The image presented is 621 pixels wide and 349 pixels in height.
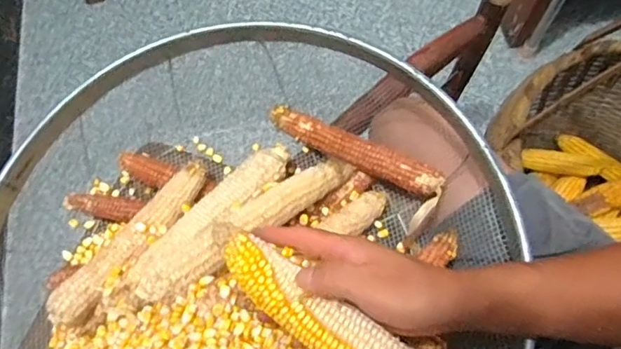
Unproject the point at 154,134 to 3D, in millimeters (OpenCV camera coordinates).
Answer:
(-309, -79, 1039)

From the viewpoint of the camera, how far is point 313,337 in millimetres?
386

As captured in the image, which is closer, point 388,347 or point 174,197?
point 388,347

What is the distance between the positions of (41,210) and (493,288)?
34.95 inches

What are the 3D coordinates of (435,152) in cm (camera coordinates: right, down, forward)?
(13.8, -2.4, 57.7)

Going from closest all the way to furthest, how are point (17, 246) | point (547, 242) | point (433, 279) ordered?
1. point (433, 279)
2. point (547, 242)
3. point (17, 246)

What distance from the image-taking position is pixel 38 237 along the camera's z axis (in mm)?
980

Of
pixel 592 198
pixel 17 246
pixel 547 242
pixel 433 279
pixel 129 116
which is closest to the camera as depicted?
pixel 433 279

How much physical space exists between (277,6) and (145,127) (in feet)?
1.243

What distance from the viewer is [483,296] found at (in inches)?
14.34

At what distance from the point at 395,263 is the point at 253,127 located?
27.98 inches

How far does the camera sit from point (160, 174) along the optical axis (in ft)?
1.857

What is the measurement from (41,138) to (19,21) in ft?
2.482

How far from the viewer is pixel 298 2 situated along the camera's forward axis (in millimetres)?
1133

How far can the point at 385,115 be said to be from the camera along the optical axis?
596 mm

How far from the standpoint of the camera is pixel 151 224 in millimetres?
514

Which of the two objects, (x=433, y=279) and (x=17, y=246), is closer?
(x=433, y=279)

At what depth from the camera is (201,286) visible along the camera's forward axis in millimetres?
474

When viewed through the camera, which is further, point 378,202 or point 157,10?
point 157,10

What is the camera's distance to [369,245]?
384 mm

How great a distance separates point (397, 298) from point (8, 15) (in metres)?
1.086

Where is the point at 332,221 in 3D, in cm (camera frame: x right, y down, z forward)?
(2.2, 4.7, 52.7)

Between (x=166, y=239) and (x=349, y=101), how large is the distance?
0.642 meters
